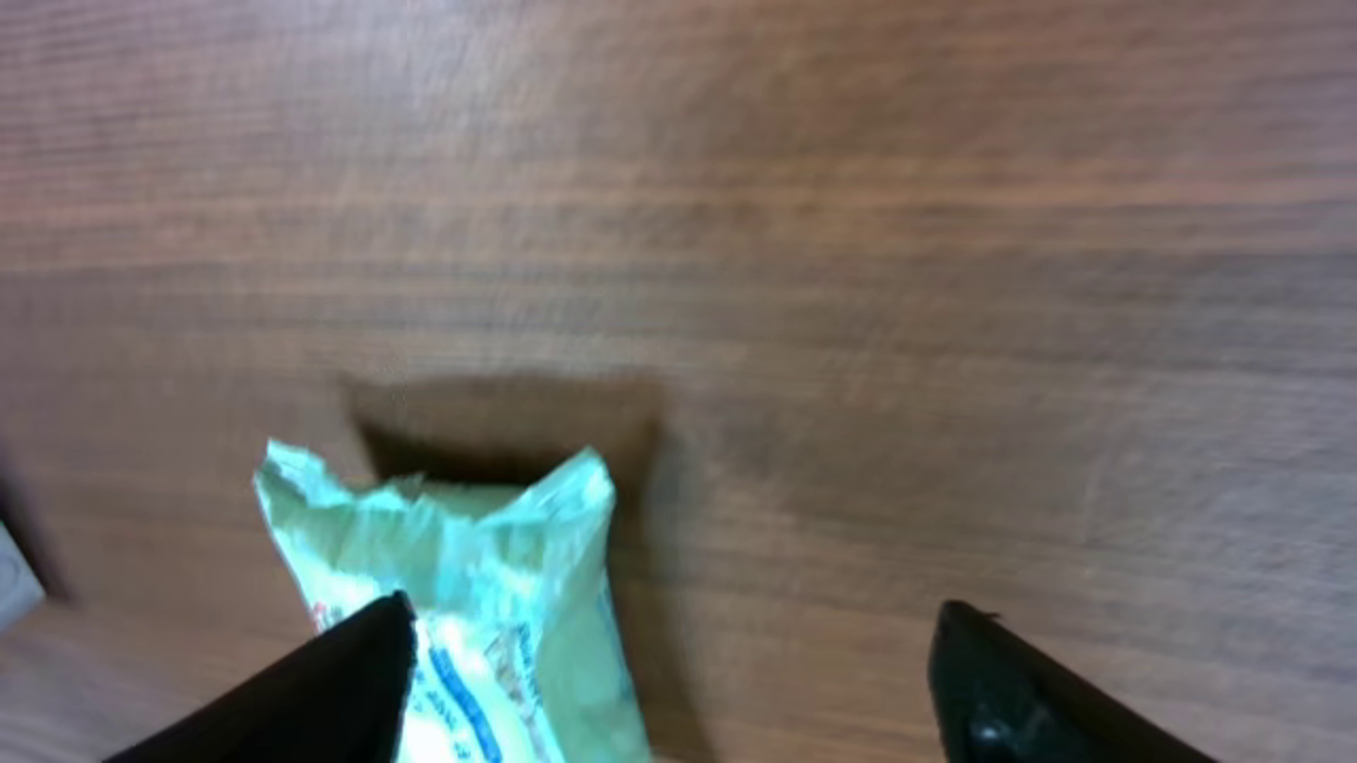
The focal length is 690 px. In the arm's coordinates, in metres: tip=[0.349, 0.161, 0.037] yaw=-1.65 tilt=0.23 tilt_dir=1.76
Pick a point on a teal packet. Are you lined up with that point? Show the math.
Teal packet: pixel (488, 552)
Going straight down, the gripper lands at: (729, 437)
Error right in the picture: about -0.045 m
Error up in the picture: about -0.021 m
Picture right, in the arm's axes = (cos(yaw), sin(yaw)) = (cos(-1.65), sin(-1.65)) = (-0.079, -0.997)
Picture up, in the arm's axes = (-sin(yaw), cos(yaw)) = (0.997, -0.079)
Move = error right * picture right + error up * picture up = -0.045 * (-0.079, -0.997) + (-0.021) * (0.997, -0.079) = (-0.017, 0.047) m
Goal = tip + move = (0.349, 0.161) + (-0.017, 0.047) = (0.332, 0.208) m
Length of the move = sqrt((-0.017)^2 + 0.047^2) = 0.050 m
Lined up (within 0.02 m)? 0.050 >= 0.02, so no
